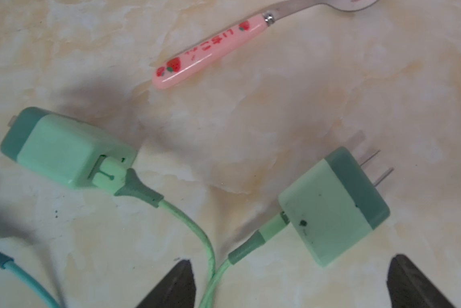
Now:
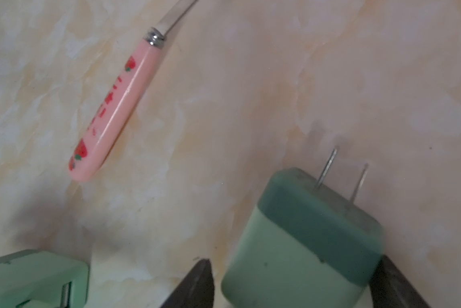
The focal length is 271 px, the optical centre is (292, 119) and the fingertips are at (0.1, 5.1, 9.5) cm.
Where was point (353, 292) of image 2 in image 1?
[367, 230]
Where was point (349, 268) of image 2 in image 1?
[371, 216]
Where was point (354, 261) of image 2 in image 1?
[375, 214]
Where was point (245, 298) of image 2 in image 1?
[296, 210]
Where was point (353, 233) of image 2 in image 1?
[379, 199]
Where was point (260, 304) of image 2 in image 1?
[306, 216]
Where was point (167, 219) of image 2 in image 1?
[221, 143]
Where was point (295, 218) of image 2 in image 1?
[347, 174]
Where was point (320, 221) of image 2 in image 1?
[362, 182]
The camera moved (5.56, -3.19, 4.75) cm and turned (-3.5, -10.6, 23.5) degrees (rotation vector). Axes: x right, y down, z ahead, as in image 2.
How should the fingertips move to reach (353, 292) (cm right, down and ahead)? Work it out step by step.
Same point in image 1: (367, 230)
Lens distortion: small
Corrected for the turn = (367, 230) rotated by (3.5, 10.6, -23.5) degrees = (460, 168)
Disparity in y = 168 - 292 = -124 px
Pixels from centre = 168 - 119 = 49 px
Depth = (focal length * move down - pixels from centre * move ahead) / disparity = (271 * (-3.19) - 49 * 4.75) / (-124) = (-864.49 - 232.75) / (-124) = -1097.24 / (-124) = 8.8 cm
Right of the camera: about 2.0 cm
Down from the camera: about 5.3 cm
Offset = (right, down, depth) - fingertips = (2.0, 5.3, 8.8) - (0.1, 5.1, 9.5) = (1.9, 0.2, -0.7) cm
If I closed now, would that point be between the fingertips? yes
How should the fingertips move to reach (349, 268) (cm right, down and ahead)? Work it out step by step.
Same point in image 1: (371, 216)
Lens distortion: small
Corrected for the turn = (371, 216) rotated by (3.5, 10.6, -23.5) degrees = (458, 153)
Disparity in y = 153 - 268 = -115 px
Pixels from centre = 153 - 119 = 34 px
Depth = (focal length * move down - pixels from centre * move ahead) / disparity = (271 * (-3.19) - 34 * 4.75) / (-115) = (-864.49 - 161.5) / (-115) = -1025.99 / (-115) = 8.9 cm
Right of the camera: about 1.9 cm
Down from the camera: about 4.6 cm
Offset = (right, down, depth) - fingertips = (1.9, 4.6, 8.9) - (0.1, 5.1, 9.5) = (1.8, -0.5, -0.6) cm
If I closed now, would that point be between the fingertips? yes
